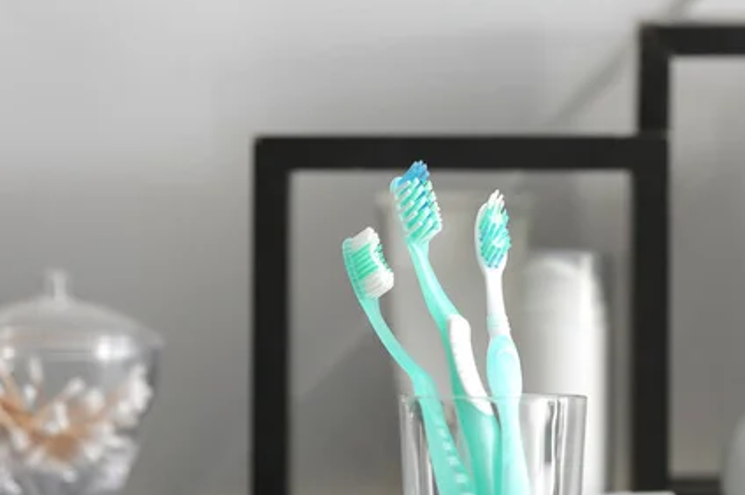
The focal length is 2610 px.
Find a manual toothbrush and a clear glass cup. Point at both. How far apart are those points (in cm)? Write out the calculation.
Manual toothbrush: at (450, 330), depth ≈ 111.6 cm
Clear glass cup: at (540, 459), depth ≈ 111.9 cm
Difference in the image plane ≈ 6.7 cm
Depth difference = 111.9 − 111.6 = 0.3 cm
Straight-line distance = √(difference in the image plane² + depth difference²) = √(6.7² + 0.3²) = 6.7 cm
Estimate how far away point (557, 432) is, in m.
1.130
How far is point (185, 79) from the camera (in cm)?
160.5
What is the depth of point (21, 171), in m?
1.604
